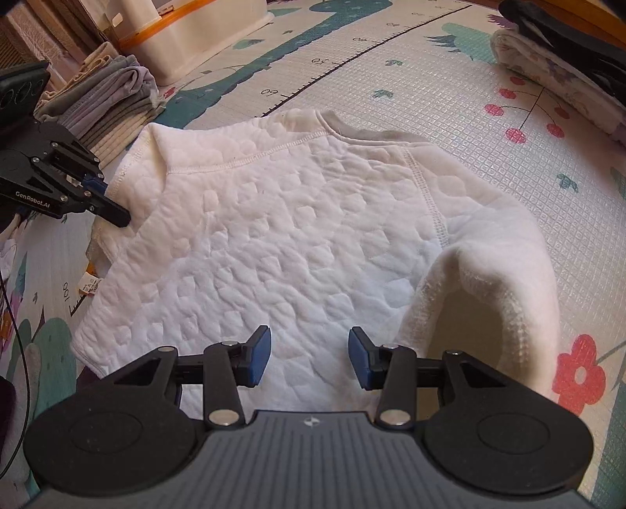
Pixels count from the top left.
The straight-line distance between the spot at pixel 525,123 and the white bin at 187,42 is 66.3 centimetres.
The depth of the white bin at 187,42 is 47.3 centimetres.
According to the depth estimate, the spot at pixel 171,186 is 24.3 centimetres from the camera.
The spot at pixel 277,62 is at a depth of 38.4 centimetres.
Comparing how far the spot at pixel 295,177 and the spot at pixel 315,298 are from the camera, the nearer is the spot at pixel 315,298.
